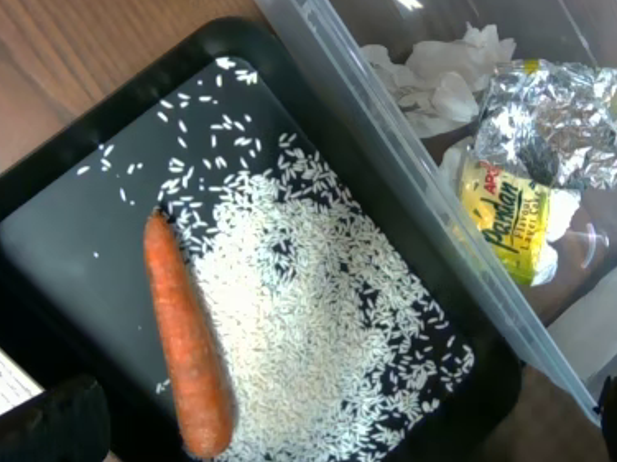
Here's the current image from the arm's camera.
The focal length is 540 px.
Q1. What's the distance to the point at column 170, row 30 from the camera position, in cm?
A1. 28.8

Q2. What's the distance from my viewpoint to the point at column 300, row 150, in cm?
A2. 30.5

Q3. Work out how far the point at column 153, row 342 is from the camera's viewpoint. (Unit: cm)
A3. 29.9

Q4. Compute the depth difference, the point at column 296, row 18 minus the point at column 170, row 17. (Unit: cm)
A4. -4.8

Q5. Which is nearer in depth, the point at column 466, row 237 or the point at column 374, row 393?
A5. point at column 466, row 237

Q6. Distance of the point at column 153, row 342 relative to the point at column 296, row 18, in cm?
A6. 18.5

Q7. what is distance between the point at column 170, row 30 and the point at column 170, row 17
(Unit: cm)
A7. 0.7

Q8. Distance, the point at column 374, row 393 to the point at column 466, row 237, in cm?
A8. 13.5

